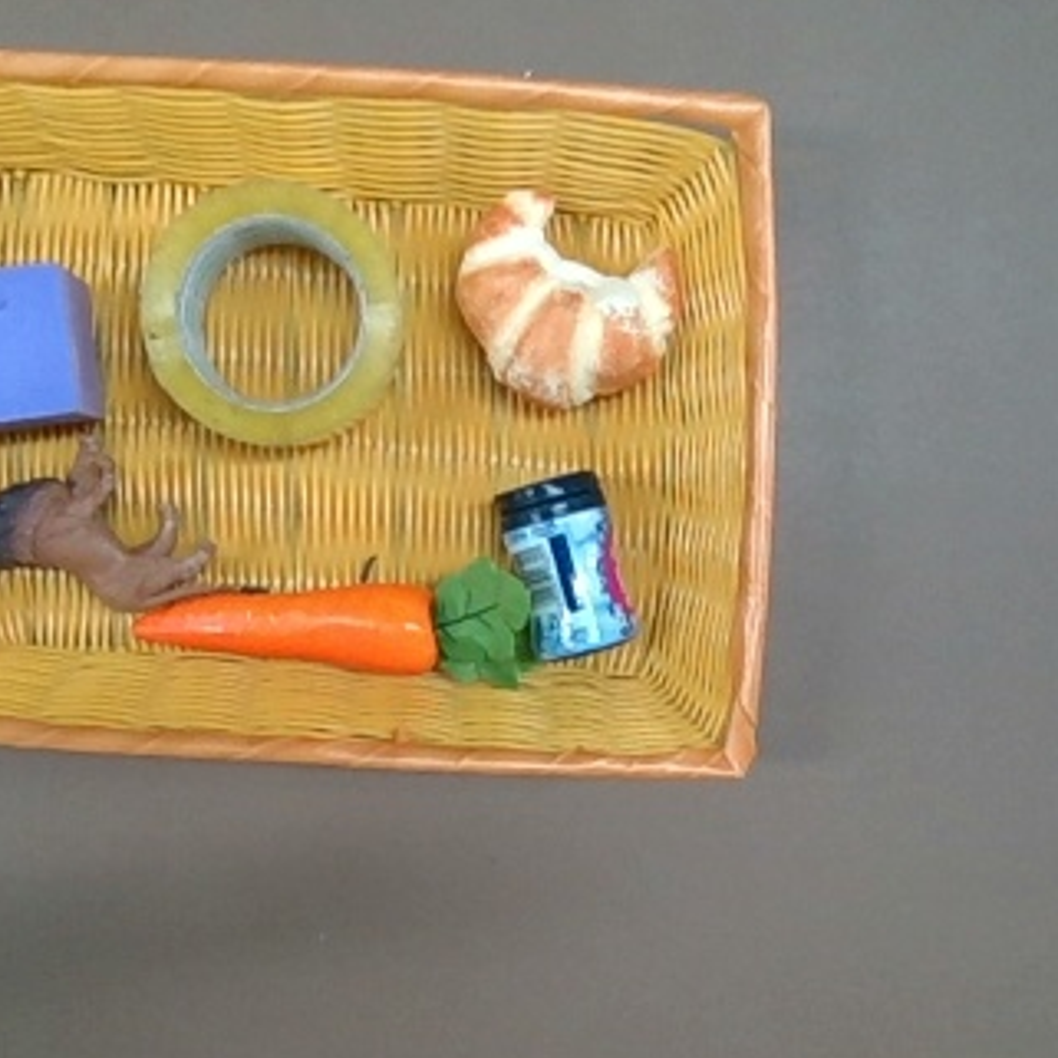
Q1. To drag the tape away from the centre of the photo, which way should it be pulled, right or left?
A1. left

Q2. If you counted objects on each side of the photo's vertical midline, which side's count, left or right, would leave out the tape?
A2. right

